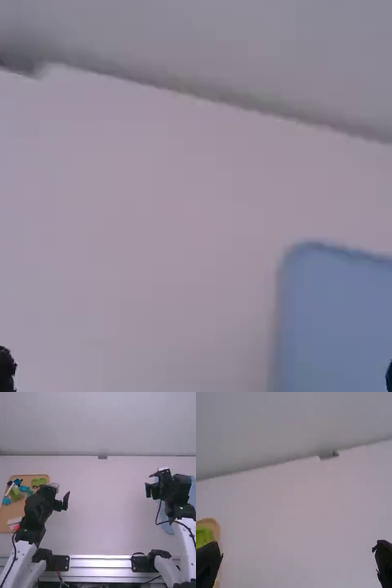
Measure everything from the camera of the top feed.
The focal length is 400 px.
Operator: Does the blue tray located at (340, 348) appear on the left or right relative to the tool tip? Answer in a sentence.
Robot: The blue tray located at (340, 348) lies to the gripper's right.
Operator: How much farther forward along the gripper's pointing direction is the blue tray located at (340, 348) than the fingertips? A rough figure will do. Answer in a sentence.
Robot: Measured along the approach axis, the fingertips are short of the blue tray located at (340, 348) by 198 millimeters.
